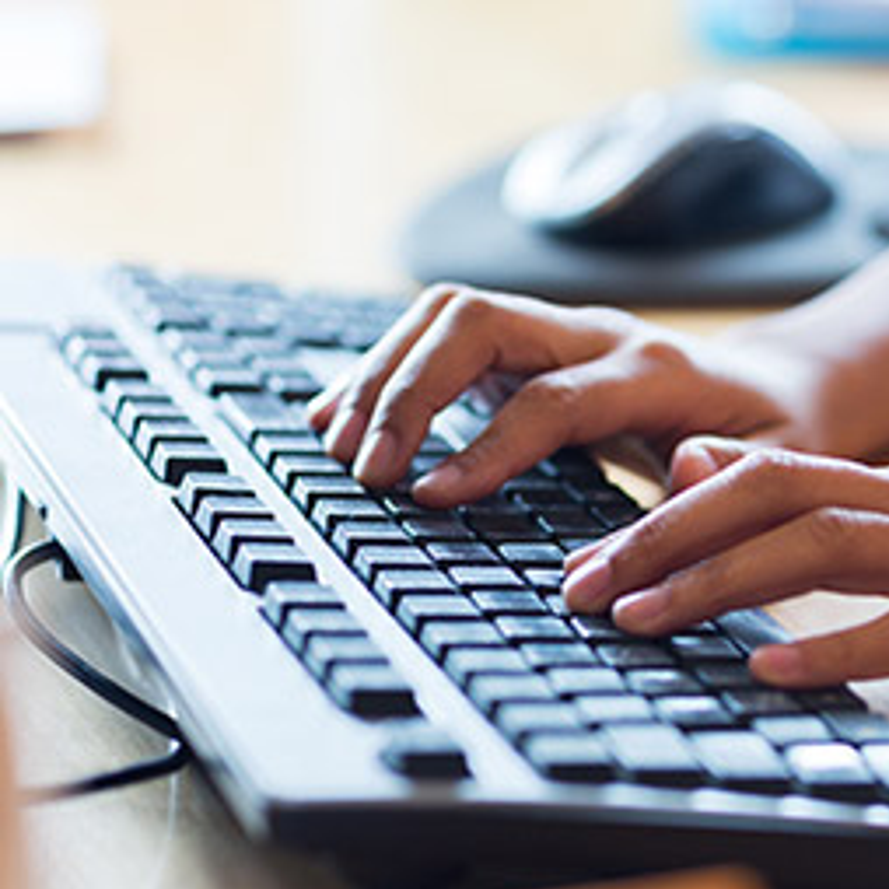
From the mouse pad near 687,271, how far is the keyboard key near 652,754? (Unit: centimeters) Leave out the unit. 38.2
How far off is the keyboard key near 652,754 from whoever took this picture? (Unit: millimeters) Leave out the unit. 604
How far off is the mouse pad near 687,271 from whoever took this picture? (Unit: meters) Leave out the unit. 0.971
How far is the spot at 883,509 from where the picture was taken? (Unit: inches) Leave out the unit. 26.8
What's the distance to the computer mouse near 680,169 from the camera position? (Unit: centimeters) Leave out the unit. 97.5
